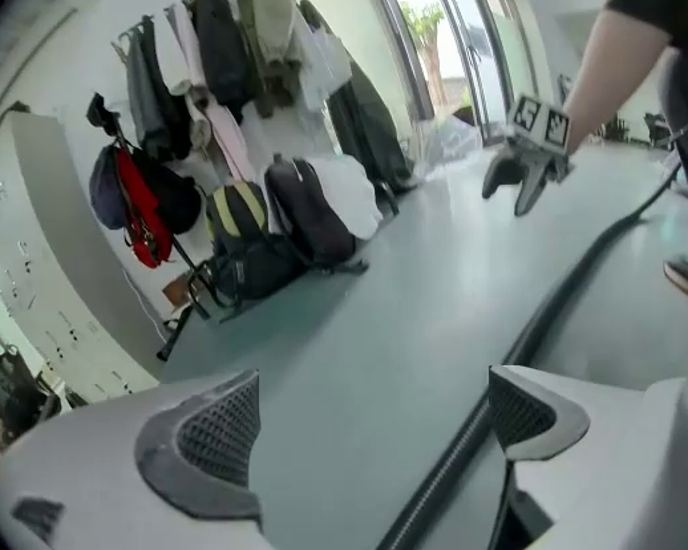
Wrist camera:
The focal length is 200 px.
Measure the straight-line distance from point (477, 356) to point (535, 239). In inches, please. It comes to 17.4 in.
Can you tell how far point (452, 424) is from the camera? In inches, please. I'd estimate 8.8 in.
Would you say point (353, 405) or point (478, 253) is farther from the camera? Point (478, 253) sits farther back.
Pick the nearer of point (535, 239) and point (553, 190). Should be point (535, 239).
